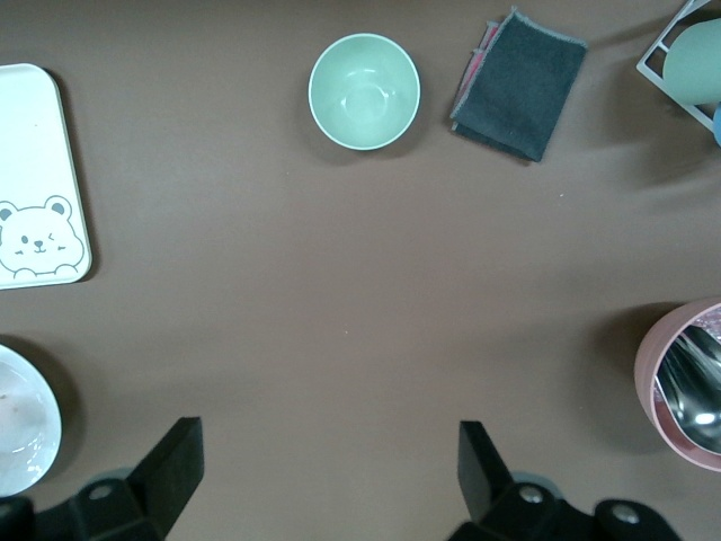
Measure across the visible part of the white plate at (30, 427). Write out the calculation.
Physical size: about 16.3 cm
Opposite edges: (30, 364), (30, 485)
Size in pixels = 485 - 364 = 121 px
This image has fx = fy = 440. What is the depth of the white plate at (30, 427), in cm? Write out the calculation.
Depth = focal length * physical size / size in pixels = 440 * 16.3 / 121 = 59.3 cm
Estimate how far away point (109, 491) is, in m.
0.106
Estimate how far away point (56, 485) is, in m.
0.612
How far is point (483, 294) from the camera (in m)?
0.552
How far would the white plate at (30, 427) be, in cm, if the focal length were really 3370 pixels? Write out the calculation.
Depth = focal length * physical size / size in pixels = 3370 * 16.3 / 121 = 454.0 cm
